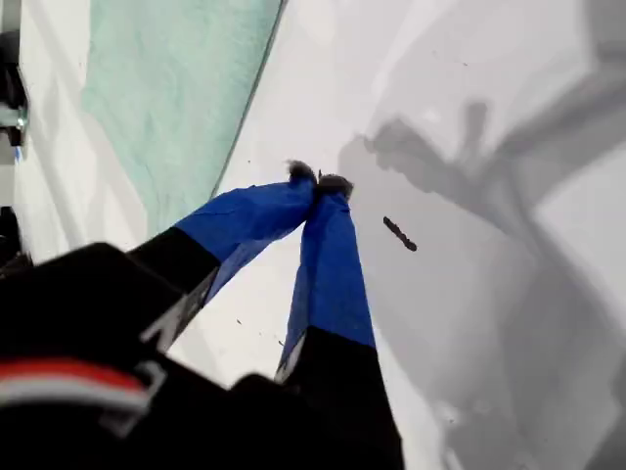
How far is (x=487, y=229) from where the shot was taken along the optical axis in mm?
140
